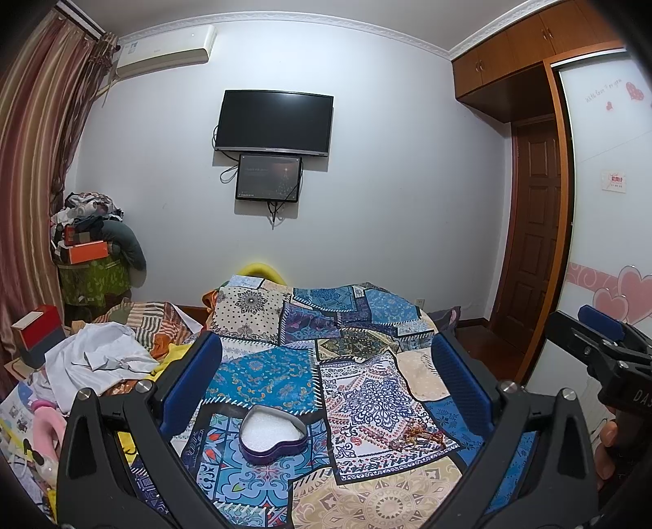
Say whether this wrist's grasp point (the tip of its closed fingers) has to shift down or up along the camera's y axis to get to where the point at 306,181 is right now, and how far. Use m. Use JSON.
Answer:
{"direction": "up", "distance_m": 0.568}

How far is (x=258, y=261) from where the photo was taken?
163.1cm

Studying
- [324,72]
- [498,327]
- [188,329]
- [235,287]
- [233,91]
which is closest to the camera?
[235,287]

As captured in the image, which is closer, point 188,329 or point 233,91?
point 188,329

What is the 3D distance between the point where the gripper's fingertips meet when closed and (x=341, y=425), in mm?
283

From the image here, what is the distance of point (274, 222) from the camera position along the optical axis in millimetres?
1596

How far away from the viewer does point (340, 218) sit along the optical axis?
1668mm

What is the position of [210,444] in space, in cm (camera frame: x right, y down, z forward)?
(-16.9, 26.4, 26.4)

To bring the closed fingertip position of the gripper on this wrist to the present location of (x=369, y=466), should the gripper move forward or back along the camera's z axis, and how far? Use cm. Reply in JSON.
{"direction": "forward", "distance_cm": 10.1}

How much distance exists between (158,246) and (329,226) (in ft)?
4.012

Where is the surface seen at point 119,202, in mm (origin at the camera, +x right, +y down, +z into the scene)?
(-1517, -443, 1326)

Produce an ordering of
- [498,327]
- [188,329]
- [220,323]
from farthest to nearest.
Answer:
1. [498,327]
2. [188,329]
3. [220,323]

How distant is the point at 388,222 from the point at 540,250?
1.301 meters

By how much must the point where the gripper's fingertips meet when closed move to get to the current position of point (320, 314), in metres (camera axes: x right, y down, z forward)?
(-0.024, 0.149, 0.751)

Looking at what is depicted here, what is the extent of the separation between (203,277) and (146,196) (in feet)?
2.387

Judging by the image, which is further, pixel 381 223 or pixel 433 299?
pixel 433 299

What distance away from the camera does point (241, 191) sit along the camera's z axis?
1442 millimetres

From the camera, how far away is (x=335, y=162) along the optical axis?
5.176 feet

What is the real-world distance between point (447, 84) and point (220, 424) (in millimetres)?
2515

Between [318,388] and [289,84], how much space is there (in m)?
1.778

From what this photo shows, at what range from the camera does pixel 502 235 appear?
1.933 metres

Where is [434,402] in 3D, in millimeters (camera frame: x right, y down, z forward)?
(186, 243, 356)

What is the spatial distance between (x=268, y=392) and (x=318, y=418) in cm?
11.6

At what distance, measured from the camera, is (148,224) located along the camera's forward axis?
141.6cm

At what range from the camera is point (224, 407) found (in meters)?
0.341

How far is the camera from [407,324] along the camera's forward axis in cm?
87.5

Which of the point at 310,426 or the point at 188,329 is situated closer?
the point at 310,426
